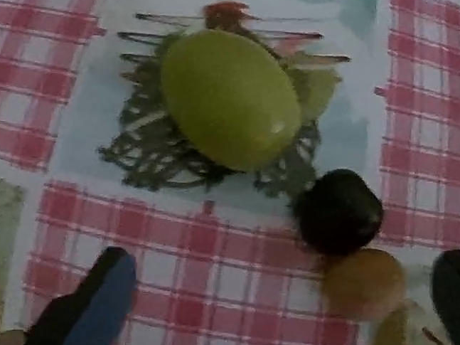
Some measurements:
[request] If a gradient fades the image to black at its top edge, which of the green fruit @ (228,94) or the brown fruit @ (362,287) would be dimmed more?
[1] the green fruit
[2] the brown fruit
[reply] [1]
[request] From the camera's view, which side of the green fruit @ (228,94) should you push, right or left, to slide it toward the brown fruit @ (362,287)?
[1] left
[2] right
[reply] [1]
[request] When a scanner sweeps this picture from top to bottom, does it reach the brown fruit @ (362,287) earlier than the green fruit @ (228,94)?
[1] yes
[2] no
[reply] [2]
